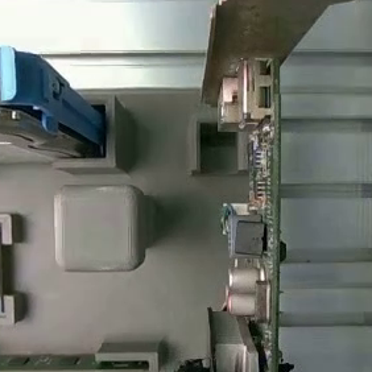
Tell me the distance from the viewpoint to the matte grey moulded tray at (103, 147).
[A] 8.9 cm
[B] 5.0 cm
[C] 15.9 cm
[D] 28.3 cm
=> D
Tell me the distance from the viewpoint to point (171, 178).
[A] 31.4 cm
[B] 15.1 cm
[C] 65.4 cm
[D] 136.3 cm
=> A
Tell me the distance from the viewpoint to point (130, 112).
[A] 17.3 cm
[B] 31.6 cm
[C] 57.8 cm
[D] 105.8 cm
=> B
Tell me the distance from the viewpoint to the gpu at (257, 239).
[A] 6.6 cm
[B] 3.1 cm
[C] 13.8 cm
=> C
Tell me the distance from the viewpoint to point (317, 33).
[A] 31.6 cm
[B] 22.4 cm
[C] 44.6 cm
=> A
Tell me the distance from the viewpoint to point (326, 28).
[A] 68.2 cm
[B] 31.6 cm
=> B
